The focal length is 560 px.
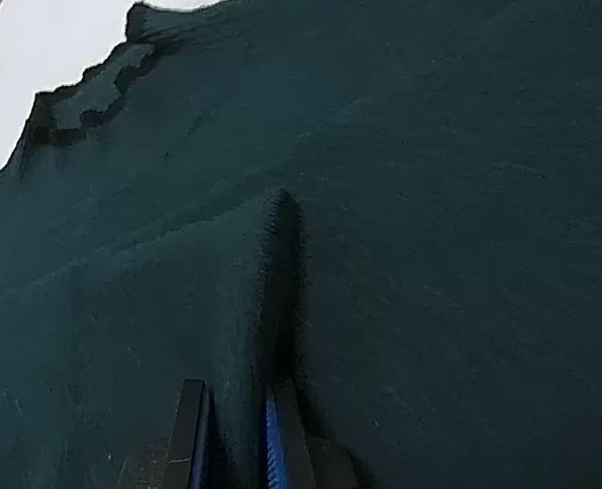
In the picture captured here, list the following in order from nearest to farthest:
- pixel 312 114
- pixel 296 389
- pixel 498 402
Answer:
pixel 498 402
pixel 296 389
pixel 312 114

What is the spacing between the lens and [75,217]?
19.6 centimetres

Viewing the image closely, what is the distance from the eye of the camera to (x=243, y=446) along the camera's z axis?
0.355 ft

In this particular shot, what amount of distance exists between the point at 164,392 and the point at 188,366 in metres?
0.011

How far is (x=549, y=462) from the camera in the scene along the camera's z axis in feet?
0.265

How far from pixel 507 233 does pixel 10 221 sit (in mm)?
212

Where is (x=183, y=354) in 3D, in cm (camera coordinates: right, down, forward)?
(-2.9, 2.7, 13.2)

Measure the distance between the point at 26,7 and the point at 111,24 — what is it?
20.6 cm

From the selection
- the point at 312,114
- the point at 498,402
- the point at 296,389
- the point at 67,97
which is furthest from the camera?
the point at 67,97

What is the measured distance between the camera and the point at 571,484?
7.7cm

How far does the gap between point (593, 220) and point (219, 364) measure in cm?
8.4

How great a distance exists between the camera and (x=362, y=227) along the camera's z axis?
120 millimetres

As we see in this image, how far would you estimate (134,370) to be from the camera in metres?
0.142

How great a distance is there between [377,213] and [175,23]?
0.129 meters

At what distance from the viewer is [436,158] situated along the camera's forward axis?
115mm

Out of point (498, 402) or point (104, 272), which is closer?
point (498, 402)

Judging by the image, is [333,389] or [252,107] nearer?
[333,389]

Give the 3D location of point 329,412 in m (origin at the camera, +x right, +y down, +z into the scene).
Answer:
(0.006, 0.034, 0.109)

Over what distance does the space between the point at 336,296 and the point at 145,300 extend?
0.186 ft

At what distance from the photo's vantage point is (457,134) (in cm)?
11.3

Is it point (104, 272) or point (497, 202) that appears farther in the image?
point (104, 272)

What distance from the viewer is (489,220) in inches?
4.09

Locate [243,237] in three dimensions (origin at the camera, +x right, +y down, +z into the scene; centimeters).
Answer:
(-1.3, -0.2, 12.9)
